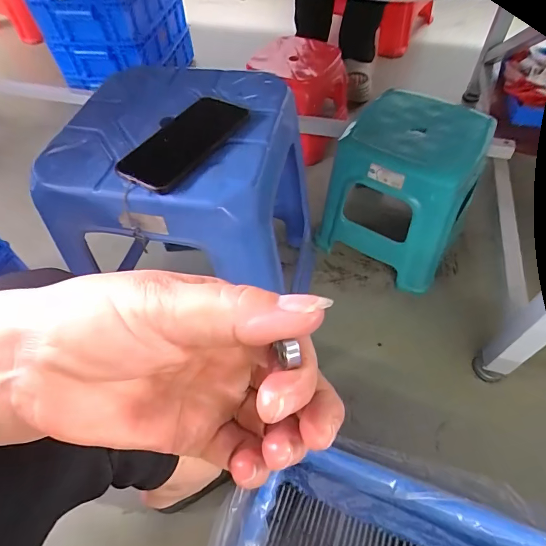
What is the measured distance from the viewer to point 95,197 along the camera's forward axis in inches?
16.24

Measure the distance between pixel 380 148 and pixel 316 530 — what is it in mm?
579

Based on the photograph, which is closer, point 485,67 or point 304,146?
point 304,146

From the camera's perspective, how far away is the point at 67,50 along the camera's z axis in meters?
1.11

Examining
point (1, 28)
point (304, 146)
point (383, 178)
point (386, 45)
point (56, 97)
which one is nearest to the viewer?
point (383, 178)

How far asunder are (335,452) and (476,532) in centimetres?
20.1

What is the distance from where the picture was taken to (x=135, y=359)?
133 mm

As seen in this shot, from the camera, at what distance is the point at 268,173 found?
43.0 cm

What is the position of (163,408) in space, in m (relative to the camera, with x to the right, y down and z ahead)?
(-0.048, 0.059, 0.164)

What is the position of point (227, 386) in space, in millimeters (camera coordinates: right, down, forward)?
(-21, 52, 172)

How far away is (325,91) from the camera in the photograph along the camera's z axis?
95.0cm

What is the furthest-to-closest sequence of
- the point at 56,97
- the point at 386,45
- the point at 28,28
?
the point at 28,28 → the point at 386,45 → the point at 56,97

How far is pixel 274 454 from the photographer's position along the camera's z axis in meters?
0.14

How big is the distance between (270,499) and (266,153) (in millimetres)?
449

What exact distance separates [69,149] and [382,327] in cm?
61.2

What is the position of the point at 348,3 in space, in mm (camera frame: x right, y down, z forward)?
(221, -793, 1103)

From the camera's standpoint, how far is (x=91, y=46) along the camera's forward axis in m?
1.07

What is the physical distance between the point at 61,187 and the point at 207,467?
410 mm

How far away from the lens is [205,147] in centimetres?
42.8

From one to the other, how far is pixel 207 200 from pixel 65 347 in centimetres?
27.6

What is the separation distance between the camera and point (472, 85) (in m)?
1.16

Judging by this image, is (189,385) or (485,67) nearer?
(189,385)
